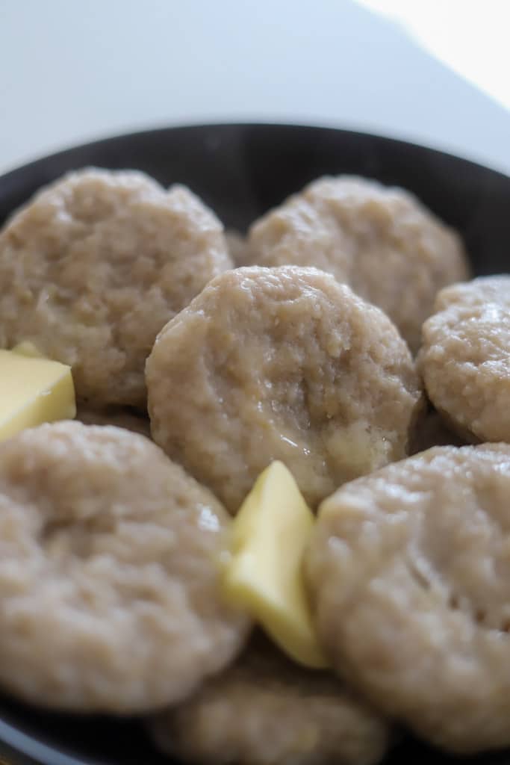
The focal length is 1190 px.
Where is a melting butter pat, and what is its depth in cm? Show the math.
Location: (274, 564)
Edges: (263, 472), (295, 660)
Apparent span = √((295 − 263)² + (660 − 472)²) = 191 px
Real span ≈ 3.9 cm
Distance from the camera = focal length × real span ÷ apparent span = 1190 × 3.9 ÷ 191 = 24.3 cm
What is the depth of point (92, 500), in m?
0.247
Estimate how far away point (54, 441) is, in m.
0.255
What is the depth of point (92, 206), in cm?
30.8
